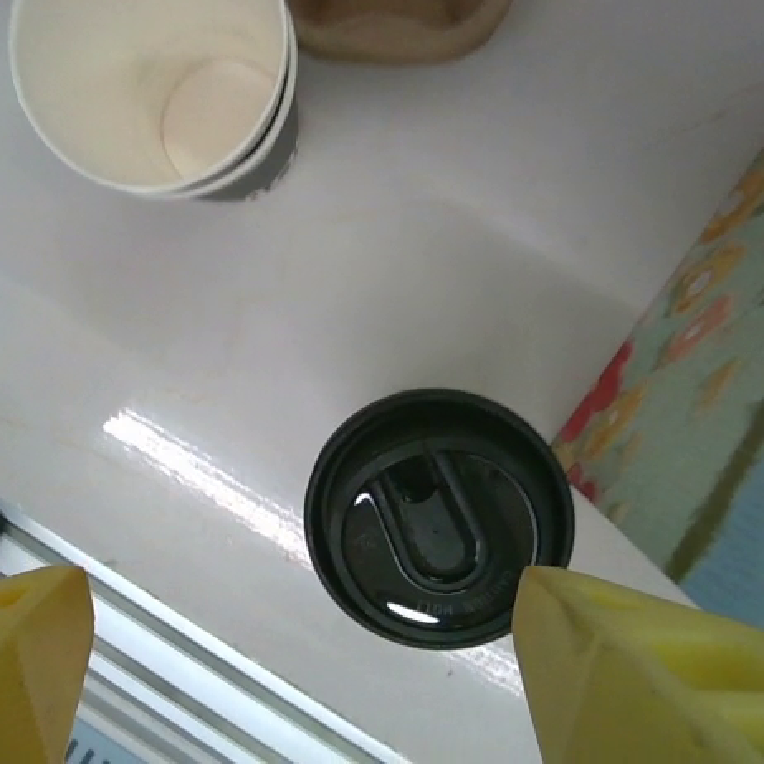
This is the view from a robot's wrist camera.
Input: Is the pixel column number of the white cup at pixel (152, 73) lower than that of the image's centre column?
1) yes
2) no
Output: 1)
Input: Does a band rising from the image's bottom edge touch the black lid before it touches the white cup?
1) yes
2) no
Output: 1)
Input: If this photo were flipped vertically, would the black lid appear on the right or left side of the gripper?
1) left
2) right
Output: 2)
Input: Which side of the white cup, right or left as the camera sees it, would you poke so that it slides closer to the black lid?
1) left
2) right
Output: 1)
